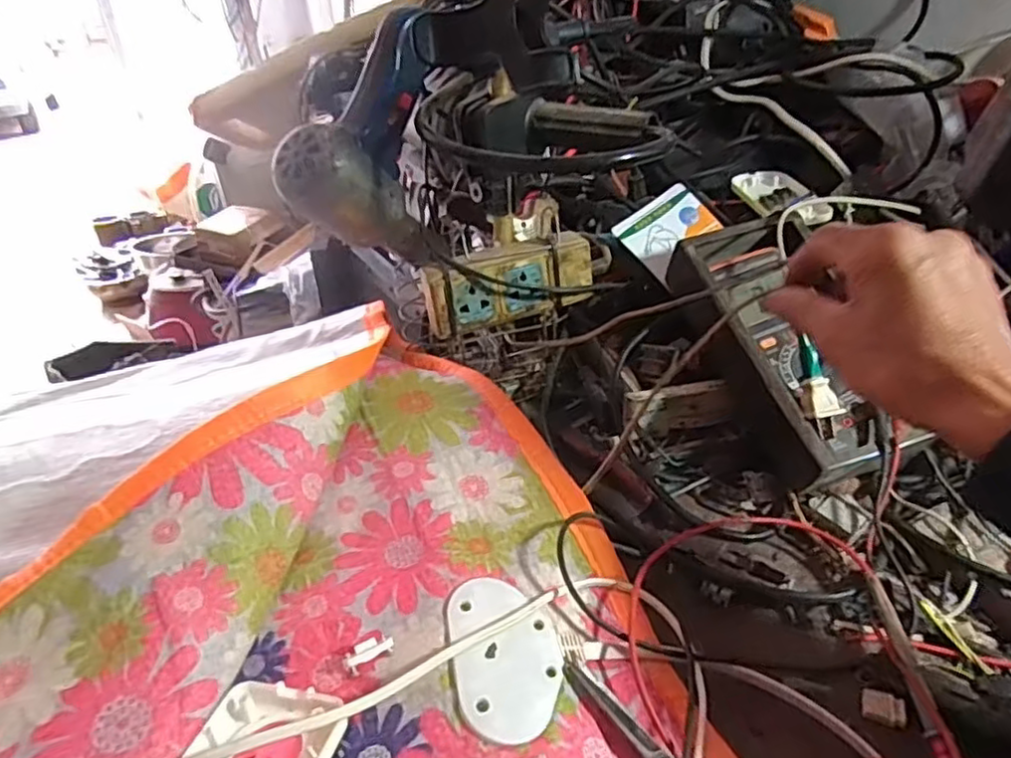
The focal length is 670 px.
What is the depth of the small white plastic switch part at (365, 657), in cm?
32.7
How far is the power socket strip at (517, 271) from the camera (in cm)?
52.6
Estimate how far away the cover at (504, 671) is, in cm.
32.7
